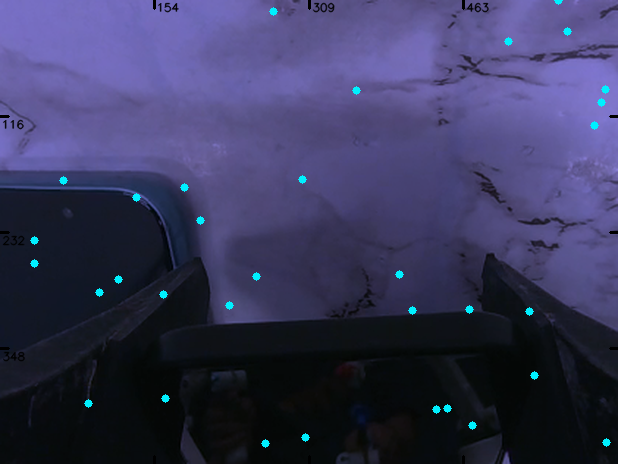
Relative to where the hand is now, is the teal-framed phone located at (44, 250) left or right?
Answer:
Left.
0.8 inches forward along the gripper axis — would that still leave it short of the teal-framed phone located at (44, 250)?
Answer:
Nope.
